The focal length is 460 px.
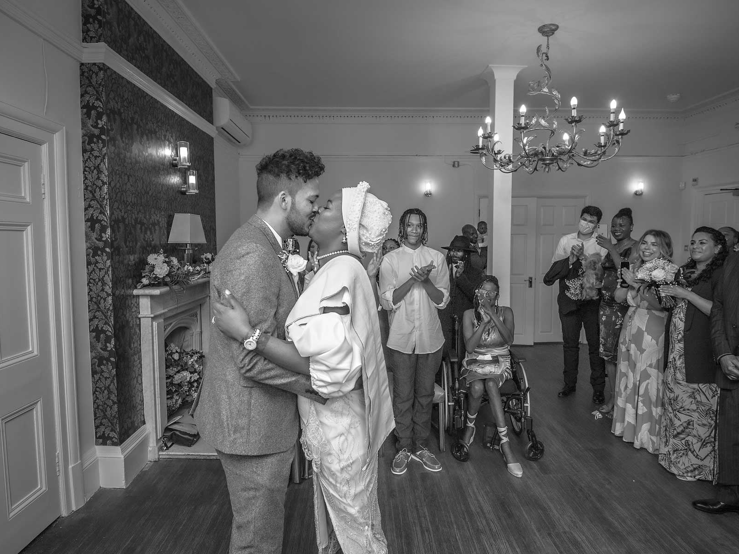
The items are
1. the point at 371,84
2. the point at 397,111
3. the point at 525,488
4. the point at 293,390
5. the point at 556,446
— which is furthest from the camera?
the point at 397,111

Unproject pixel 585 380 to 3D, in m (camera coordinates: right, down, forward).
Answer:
(2.41, 1.15, 5.08)

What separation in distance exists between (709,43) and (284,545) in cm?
537

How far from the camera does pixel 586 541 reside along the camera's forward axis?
234 centimetres

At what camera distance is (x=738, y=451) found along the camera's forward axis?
2.51 metres

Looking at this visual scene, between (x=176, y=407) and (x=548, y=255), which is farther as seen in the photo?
(x=548, y=255)

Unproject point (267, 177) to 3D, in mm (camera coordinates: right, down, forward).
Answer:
(-329, -321, 1498)

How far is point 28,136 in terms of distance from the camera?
2.31m

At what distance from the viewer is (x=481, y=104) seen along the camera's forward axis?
6.16 metres

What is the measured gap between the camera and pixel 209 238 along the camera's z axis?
5052 millimetres

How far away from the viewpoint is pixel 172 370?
3.79 m

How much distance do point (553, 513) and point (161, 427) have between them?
270 centimetres

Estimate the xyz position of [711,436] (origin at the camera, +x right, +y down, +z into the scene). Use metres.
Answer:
(2.15, 1.01, 2.84)

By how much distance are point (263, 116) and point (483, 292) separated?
4.69 meters

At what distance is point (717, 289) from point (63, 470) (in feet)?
12.7

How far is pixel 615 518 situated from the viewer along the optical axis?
2.54 metres

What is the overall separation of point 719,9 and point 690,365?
2.88 meters

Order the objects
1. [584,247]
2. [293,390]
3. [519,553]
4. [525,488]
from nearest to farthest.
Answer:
[293,390] → [519,553] → [525,488] → [584,247]

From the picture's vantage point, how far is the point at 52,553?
232cm

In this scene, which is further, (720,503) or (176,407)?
(176,407)

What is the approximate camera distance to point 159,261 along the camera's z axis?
3302mm

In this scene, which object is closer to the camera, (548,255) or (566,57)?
(566,57)

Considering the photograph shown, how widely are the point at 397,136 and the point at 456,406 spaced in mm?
4300
